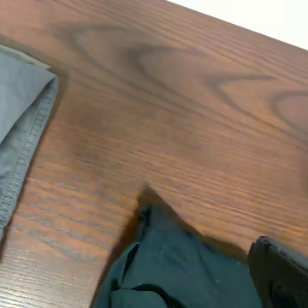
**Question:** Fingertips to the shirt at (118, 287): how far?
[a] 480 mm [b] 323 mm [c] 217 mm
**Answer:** c

